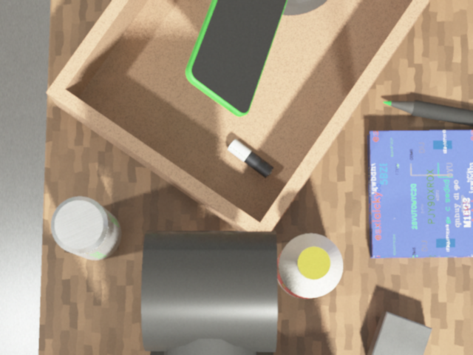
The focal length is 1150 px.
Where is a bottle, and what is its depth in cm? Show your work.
Pixel: (309, 266)
Endpoints: (310, 234), (310, 298)
Span in pixels = 298 - 234 = 64 px
Actual span ≈ 6.0 cm
Distance = focal length * actual span / span in pixels = 1150 * 6.0 / 64 = 107.8 cm
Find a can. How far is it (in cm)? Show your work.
Pixel: (86, 228)
Endpoints: (76, 253), (97, 202)
Span in pixels = sqrt((97 - 76)^2 + (253 - 202)^2) = 55 px
Actual span ≈ 5.1 cm
Distance = focal length * actual span / span in pixels = 1150 * 5.1 / 55 = 106.6 cm
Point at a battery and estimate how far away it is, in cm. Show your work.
Pixel: (250, 158)
Endpoints: (231, 143), (270, 173)
Span in pixels = sqrt((270 - 231)^2 + (173 - 143)^2) = 49 px
Actual span ≈ 5.1 cm
Distance = focal length * actual span / span in pixels = 1150 * 5.1 / 49 = 119.7 cm
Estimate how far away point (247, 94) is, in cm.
110.5
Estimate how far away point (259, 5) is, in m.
1.137
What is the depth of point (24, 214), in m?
2.068
